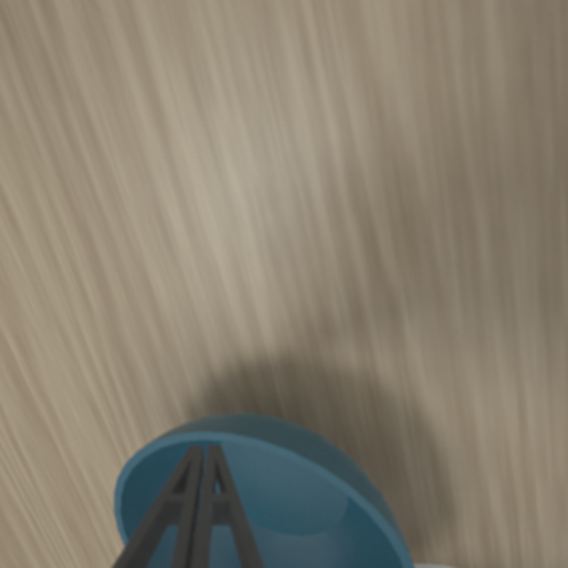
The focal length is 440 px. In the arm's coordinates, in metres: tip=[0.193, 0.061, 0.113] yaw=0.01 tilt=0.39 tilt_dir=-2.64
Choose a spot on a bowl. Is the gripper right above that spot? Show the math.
Bowl: at (296, 536)
Where the gripper would land: (263, 354)
Offset right in the image ~ 0.017 m
Offset up in the image ~ -0.083 m
Image right, in the arm's axes = (cos(yaw), sin(yaw)) = (cos(0.01), sin(0.01)) = (1.000, 0.010)
Image up, in the arm's axes = (-sin(yaw), cos(yaw)) = (-0.010, 1.000)
Move = offset right * image right + offset up * image up = 0.017 * (1.000, 0.010) + (-0.083) * (-0.010, 1.000) = (0.018, -0.083) m
Goal = tip + move = (0.193, 0.061) + (0.018, -0.083) = (0.211, -0.022) m
Distance to move = sqrt(0.018**2 + (-0.083)**2) = 0.085 m
Lined up (within 0.02 m)? 0.085 >= 0.02, so no
